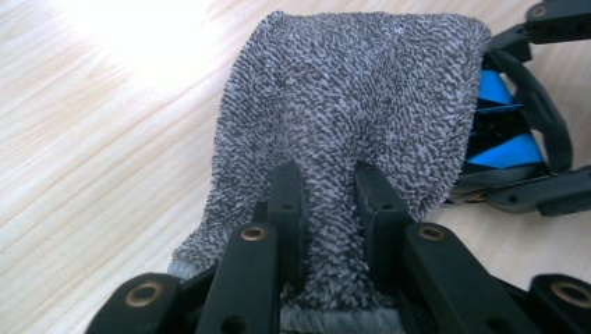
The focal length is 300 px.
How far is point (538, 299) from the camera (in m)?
0.055
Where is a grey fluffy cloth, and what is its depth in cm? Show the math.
Pixel: (351, 86)
Opposite edges: (217, 123), (446, 195)
Size in the image = √((446 - 217)² + (195 - 123)²) = 240 px
Actual size ≈ 8.6 cm
Distance = focal length · actual size / size in the image = 300 · 8.6 / 240 = 10.8 cm
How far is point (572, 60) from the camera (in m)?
0.187
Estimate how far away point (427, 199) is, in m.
0.096
